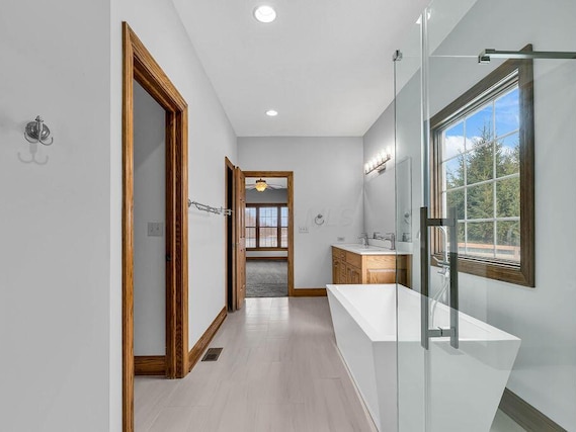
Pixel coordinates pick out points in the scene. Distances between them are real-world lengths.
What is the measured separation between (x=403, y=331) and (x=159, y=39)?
2.16 m

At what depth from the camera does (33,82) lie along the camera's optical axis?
104 cm

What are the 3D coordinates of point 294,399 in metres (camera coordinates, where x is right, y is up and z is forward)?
(0.04, -1.19, 2.13)

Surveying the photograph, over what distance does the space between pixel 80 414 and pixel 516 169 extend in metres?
1.71

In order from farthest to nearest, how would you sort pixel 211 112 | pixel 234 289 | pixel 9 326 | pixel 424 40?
pixel 234 289 → pixel 211 112 → pixel 424 40 → pixel 9 326

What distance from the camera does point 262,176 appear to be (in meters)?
5.54

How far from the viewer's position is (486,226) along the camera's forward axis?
40.0 inches

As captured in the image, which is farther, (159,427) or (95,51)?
(159,427)

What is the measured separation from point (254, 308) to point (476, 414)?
3.84 metres

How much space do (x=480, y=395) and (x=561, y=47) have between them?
1.05 metres

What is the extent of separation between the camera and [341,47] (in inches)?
111

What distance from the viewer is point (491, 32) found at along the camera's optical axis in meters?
1.01

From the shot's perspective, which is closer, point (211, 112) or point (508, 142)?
point (508, 142)

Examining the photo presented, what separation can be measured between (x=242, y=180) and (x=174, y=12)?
9.75 ft

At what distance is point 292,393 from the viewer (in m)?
2.21

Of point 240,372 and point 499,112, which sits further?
point 240,372

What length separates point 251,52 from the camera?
2.89 meters

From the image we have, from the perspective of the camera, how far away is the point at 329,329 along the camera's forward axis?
11.9 ft

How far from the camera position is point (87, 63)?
1.30 m

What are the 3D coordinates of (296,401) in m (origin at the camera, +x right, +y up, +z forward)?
(0.05, -1.19, 2.11)

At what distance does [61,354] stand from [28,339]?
16 centimetres

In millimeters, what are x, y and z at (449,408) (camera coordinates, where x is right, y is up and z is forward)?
(561, -666, 1134)

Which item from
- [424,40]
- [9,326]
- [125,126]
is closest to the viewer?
[9,326]
